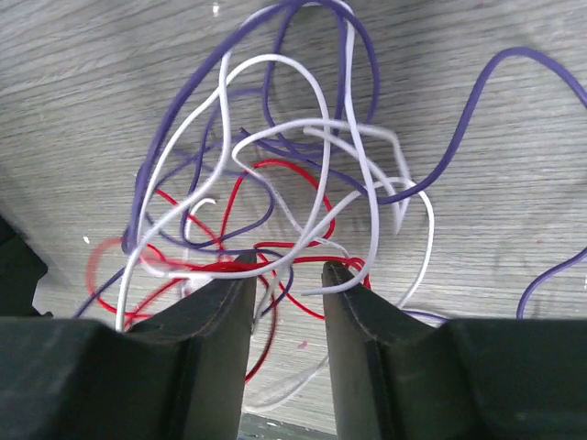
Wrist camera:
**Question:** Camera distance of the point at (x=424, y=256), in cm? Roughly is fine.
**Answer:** Around 15 cm.

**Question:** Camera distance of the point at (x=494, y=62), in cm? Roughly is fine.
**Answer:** Around 10 cm.

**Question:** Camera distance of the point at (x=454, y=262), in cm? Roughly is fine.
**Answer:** Around 14 cm.

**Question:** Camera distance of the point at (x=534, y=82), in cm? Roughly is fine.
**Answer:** Around 10 cm.

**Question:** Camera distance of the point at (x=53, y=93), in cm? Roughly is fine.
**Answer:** Around 16 cm.

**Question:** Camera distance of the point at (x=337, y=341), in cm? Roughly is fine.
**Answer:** Around 11 cm.

